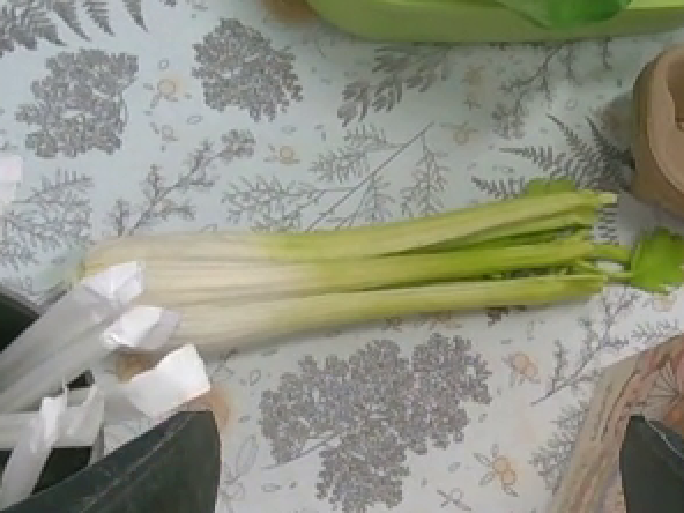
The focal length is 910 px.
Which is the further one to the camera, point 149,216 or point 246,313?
point 149,216

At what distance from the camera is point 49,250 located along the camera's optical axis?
0.47m

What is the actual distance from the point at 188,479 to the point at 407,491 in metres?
0.35

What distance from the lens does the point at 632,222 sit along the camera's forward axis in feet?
1.84

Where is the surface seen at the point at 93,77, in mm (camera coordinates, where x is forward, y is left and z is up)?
(499, 129, 93)

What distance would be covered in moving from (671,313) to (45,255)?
14.27 inches

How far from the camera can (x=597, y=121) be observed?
57.6cm

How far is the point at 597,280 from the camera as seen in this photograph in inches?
20.02

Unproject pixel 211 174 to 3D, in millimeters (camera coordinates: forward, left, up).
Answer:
(499, 69, 43)

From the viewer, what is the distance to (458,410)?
1.618ft

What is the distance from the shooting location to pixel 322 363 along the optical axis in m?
0.48

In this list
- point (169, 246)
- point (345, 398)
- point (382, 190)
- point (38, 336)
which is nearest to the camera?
point (38, 336)

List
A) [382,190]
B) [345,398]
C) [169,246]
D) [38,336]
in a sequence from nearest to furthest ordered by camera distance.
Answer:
[38,336]
[169,246]
[345,398]
[382,190]

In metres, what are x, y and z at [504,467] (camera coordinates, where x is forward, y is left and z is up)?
(0.490, -0.090, -0.117)

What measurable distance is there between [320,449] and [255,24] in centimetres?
24.3

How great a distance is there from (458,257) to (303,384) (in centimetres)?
10.9

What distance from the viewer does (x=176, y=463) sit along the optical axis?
5.06 inches

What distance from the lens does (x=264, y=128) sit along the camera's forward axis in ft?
1.69

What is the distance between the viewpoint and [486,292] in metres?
0.50

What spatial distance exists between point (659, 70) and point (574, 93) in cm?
6.6

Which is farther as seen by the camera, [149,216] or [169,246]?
[149,216]

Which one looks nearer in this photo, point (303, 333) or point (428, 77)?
point (303, 333)

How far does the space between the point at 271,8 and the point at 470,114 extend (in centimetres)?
13.1
